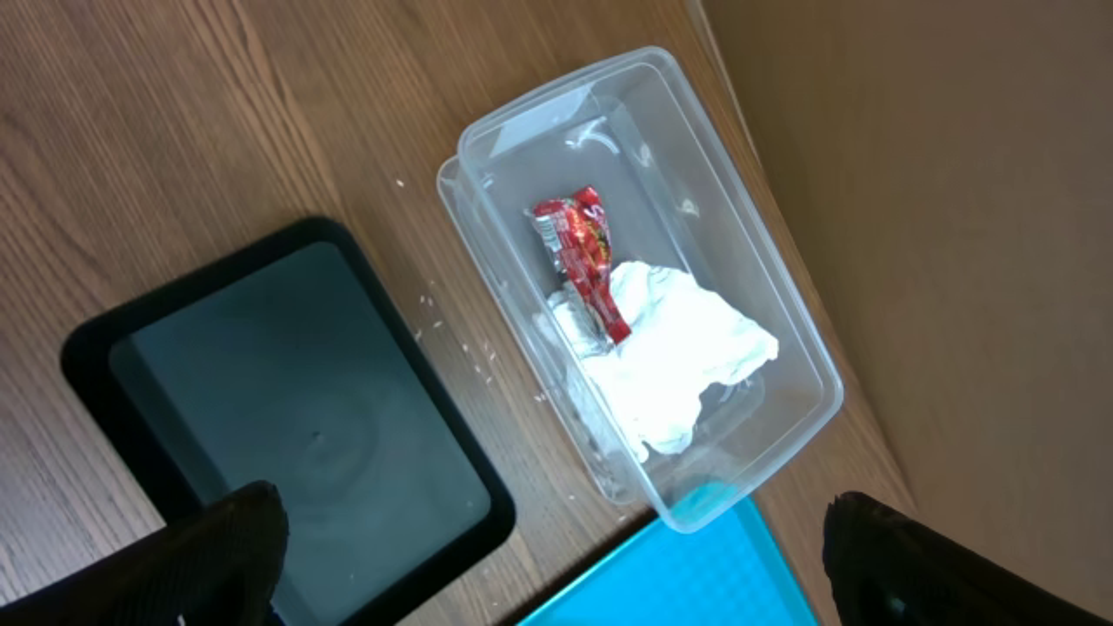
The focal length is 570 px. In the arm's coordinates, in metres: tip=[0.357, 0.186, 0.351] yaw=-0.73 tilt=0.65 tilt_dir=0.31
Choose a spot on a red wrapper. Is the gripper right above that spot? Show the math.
Red wrapper: at (569, 218)
Spot straight below the gripper: (387, 401)
Error right in the picture ≈ 0.136 m
Error up in the picture ≈ 0.149 m
Picture right, in the arm's axes = (cos(yaw), sin(yaw)) = (cos(-0.73), sin(-0.73)) = (0.745, -0.667)
Picture up, in the arm's axes = (-sin(yaw), cos(yaw)) = (0.667, 0.745)
Move = error right · picture right + error up · picture up = 0.136 · (0.745, -0.667) + 0.149 · (0.667, 0.745) = (0.201, 0.020) m
Target = tip + move = (0.357, 0.186) + (0.201, 0.020) = (0.558, 0.206) m
Length of the move = √(0.201² + 0.020²) = 0.202 m
Lined up (within 0.02 m)? 0.202 ≥ 0.02, so no
